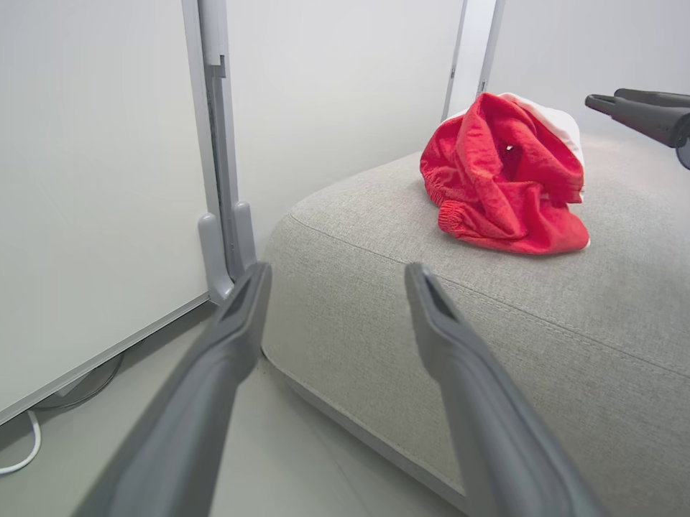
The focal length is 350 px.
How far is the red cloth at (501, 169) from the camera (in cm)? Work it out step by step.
True span ≈ 15.8 cm
Edges: (494, 95), (509, 251)
Span in pixels = sqrt((509 - 494)^2 + (251 - 95)^2) = 157 px
Depth = focal length * true span / span in pixels = 350 * 15.8 / 157 = 35.2 cm
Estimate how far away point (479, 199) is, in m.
0.33
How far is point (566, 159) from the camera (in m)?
0.33
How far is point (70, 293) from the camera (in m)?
0.48
